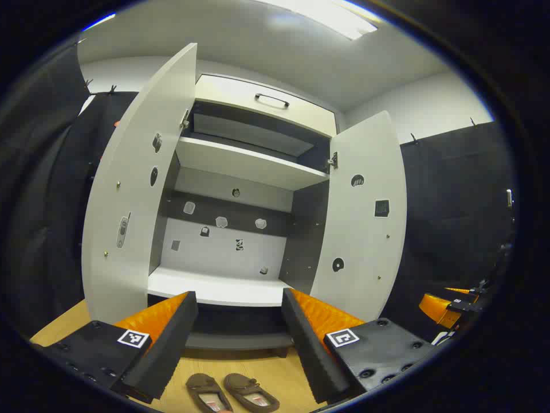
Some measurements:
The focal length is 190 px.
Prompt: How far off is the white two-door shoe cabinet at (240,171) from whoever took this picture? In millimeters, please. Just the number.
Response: 670

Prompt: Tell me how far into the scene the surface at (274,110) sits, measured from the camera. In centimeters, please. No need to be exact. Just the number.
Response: 53

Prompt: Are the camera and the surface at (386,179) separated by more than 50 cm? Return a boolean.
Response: false

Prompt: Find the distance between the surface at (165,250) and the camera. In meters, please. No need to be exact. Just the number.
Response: 0.62

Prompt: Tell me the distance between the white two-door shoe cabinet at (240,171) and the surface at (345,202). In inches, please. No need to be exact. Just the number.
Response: 16

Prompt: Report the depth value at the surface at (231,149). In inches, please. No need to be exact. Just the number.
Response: 19

